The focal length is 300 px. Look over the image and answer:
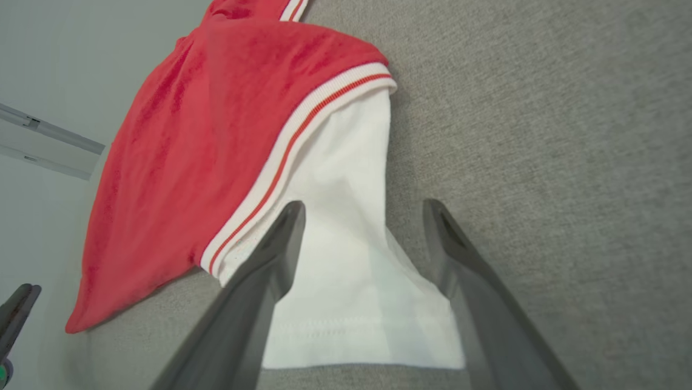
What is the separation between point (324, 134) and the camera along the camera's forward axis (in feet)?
0.43

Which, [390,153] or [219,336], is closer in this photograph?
[219,336]

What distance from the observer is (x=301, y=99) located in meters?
0.14

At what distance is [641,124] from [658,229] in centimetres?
3.0

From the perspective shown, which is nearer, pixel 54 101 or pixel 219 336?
pixel 219 336

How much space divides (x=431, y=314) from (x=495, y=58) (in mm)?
100

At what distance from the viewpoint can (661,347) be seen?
0.242ft

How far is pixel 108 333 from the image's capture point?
0.29 meters

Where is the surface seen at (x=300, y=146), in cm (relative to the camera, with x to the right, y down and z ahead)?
(-2.0, -2.2, 13.5)

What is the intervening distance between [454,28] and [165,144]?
256 mm

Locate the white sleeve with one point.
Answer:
(341,168)

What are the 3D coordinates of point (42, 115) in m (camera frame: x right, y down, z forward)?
(-0.917, -0.241, 0.881)

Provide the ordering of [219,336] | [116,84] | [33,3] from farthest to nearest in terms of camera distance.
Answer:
[116,84] > [33,3] > [219,336]

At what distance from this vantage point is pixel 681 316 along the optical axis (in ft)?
0.24

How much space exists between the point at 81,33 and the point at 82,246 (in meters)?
0.58

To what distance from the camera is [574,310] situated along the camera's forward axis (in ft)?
0.28

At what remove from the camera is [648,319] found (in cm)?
7.6

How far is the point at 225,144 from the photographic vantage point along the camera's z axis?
0.17m
